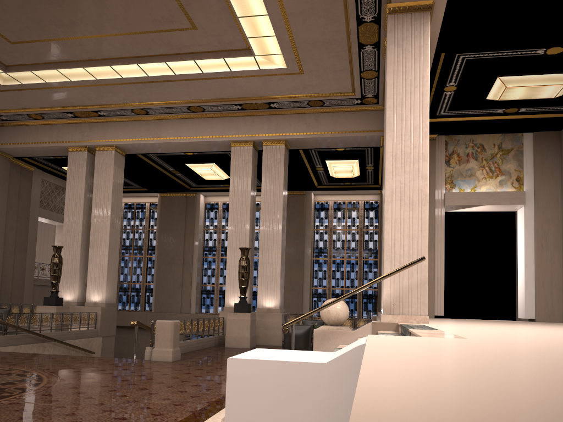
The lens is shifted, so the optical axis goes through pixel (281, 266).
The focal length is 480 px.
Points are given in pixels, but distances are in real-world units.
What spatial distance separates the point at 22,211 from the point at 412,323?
16.5 metres

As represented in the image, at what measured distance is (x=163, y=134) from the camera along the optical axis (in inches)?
620

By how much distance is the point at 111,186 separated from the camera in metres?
16.1

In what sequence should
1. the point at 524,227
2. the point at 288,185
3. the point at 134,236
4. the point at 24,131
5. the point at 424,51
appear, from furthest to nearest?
the point at 134,236, the point at 288,185, the point at 24,131, the point at 524,227, the point at 424,51

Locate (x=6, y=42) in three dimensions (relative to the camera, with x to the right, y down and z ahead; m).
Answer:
(-6.78, -5.53, 11.93)

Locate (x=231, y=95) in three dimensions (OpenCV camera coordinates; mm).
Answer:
(-1464, -5041, 14252)

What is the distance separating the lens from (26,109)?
15760mm

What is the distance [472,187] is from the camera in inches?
552

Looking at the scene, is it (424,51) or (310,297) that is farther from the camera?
(310,297)

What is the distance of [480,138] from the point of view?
1410cm

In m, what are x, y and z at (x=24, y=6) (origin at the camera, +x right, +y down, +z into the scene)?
(-5.54, -5.61, 10.44)

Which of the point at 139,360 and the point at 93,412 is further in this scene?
the point at 139,360

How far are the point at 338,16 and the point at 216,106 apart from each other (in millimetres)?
5699

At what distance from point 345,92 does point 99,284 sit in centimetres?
979

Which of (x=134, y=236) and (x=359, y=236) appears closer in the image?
(x=359, y=236)

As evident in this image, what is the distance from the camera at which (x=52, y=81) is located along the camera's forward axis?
13708 mm

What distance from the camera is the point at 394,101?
26.6 ft

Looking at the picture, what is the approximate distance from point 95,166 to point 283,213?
6.66m

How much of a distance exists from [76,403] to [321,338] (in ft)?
12.8

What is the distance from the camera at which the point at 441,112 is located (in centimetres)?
1305

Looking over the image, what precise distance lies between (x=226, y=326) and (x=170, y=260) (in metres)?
10.3

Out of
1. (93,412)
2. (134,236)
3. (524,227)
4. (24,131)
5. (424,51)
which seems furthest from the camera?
(134,236)

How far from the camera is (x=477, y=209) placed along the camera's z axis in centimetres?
1442
